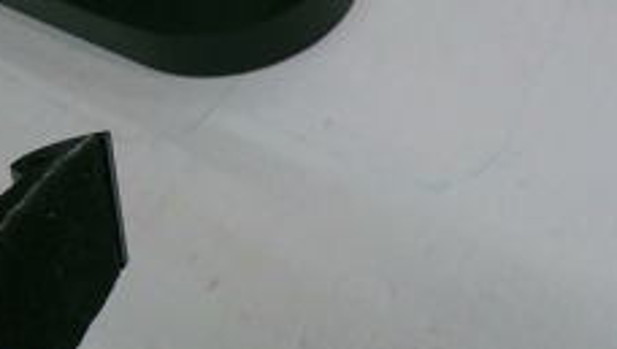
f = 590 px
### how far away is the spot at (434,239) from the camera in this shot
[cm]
23.6

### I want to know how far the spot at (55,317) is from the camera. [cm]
7.5

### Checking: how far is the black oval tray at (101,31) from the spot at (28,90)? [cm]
5.0

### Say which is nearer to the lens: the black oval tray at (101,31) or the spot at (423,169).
spot at (423,169)

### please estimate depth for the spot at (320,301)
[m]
0.228

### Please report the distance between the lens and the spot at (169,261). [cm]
24.5

